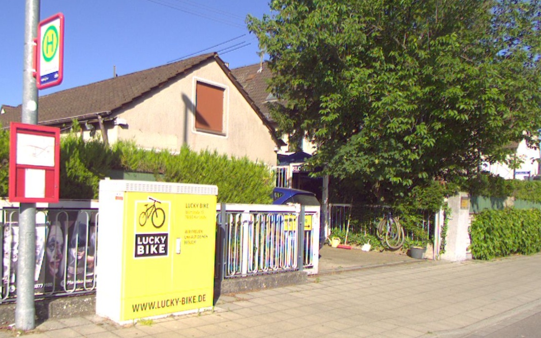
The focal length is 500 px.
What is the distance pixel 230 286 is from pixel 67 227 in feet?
8.66

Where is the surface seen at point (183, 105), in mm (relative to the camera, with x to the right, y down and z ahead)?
(-2328, -1634, 13465)

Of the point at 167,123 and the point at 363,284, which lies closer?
the point at 363,284

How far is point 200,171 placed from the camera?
7244mm

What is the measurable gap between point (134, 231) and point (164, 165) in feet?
6.05

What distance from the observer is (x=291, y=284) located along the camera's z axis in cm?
808

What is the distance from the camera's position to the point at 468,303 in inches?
329

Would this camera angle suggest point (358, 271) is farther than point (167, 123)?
No

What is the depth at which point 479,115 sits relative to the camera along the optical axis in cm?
1294

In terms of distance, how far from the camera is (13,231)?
4.96 metres

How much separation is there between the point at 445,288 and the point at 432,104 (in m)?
4.48

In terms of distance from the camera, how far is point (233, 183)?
7.82m

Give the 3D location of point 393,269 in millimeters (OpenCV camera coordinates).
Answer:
(2419, 1961, 10675)

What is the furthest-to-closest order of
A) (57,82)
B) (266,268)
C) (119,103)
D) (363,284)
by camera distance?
(119,103) > (266,268) > (363,284) > (57,82)

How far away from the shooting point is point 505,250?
1567 cm

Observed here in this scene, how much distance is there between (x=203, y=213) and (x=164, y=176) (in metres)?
1.13

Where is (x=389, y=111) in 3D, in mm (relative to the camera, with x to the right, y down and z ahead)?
(2449, -1163, 11480)

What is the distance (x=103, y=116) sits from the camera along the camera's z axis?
11.6m

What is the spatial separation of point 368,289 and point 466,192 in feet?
20.1

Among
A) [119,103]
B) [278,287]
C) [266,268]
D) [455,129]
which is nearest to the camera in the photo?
[278,287]

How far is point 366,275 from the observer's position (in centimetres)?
968

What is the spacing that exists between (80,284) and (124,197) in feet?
4.29

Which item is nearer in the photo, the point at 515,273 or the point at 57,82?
the point at 57,82
